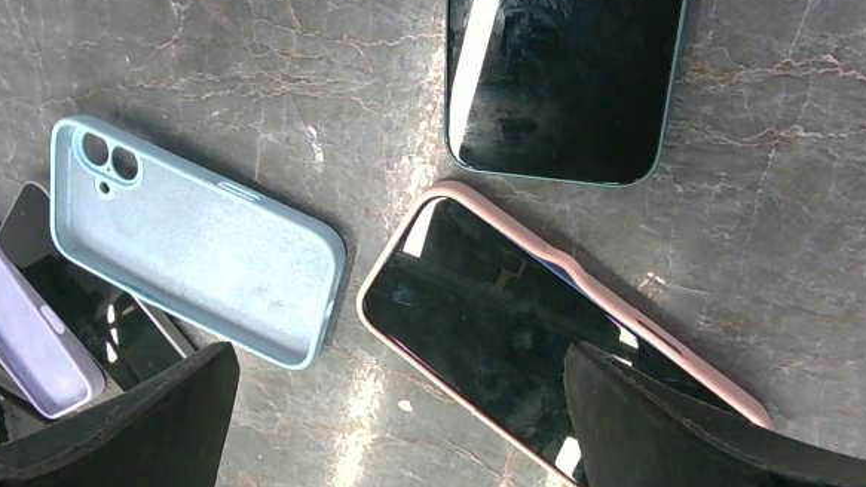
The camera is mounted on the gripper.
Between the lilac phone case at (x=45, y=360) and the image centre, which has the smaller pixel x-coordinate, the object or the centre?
The object
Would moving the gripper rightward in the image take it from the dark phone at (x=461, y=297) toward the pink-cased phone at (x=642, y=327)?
Yes
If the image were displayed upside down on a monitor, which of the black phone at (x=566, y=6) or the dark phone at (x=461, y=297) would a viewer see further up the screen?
The dark phone
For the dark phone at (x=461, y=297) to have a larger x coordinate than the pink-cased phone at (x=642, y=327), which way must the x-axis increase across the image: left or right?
Left
